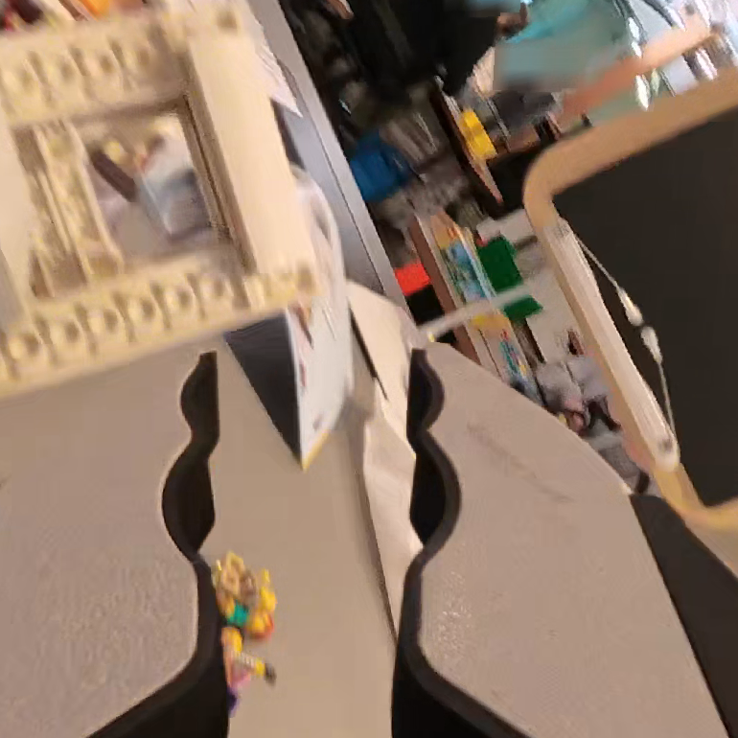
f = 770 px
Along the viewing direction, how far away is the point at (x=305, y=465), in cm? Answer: 40.6 cm
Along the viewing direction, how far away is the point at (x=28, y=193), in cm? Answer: 15.4 cm
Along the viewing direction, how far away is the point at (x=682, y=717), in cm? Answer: 6.9 cm
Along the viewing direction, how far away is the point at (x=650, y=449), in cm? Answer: 60.7 cm
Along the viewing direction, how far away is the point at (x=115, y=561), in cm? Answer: 8.2 cm
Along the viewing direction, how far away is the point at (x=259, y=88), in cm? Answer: 16.8 cm
